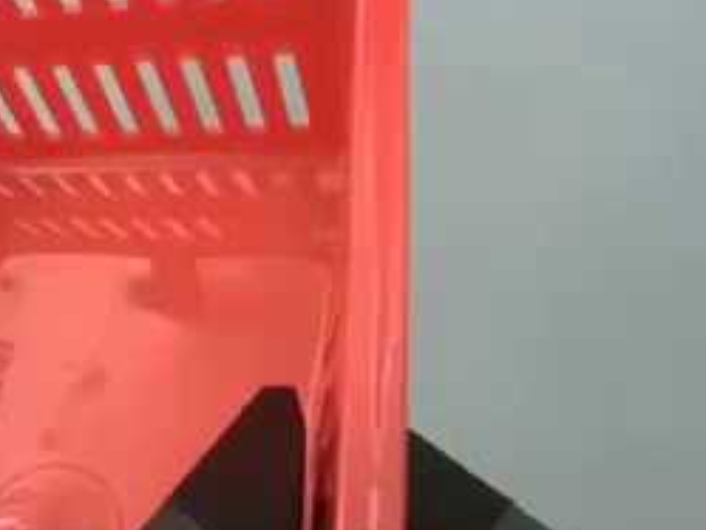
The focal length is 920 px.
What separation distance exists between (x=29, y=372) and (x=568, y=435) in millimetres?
149

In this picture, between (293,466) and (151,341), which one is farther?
(151,341)

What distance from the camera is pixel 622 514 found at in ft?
0.817

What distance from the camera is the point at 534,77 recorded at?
29.3cm

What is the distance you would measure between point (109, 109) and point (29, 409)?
0.059 meters

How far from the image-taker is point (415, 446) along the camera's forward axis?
0.288ft

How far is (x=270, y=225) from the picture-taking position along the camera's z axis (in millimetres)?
175

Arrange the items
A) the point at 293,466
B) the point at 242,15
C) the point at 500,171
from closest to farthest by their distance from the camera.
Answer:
1. the point at 293,466
2. the point at 242,15
3. the point at 500,171

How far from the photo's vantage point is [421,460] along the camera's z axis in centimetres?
8.5

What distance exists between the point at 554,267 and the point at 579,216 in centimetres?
1.8

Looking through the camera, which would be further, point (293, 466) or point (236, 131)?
point (236, 131)

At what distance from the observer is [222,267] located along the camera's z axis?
0.565 ft

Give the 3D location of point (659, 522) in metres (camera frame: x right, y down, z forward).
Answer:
(0.078, 0.067, 0.250)

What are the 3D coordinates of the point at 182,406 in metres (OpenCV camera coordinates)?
(-0.030, 0.025, 0.160)

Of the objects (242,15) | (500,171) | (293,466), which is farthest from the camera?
(500,171)

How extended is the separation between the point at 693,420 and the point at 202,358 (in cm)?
15.4

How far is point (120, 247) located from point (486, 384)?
0.120 m

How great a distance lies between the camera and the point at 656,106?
0.295 m

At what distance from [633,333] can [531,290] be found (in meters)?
0.030

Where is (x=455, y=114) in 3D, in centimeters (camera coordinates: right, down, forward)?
(3.0, -4.6, 28.5)

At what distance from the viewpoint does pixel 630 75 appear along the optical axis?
29.8 cm

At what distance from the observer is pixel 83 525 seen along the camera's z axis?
15.1 centimetres
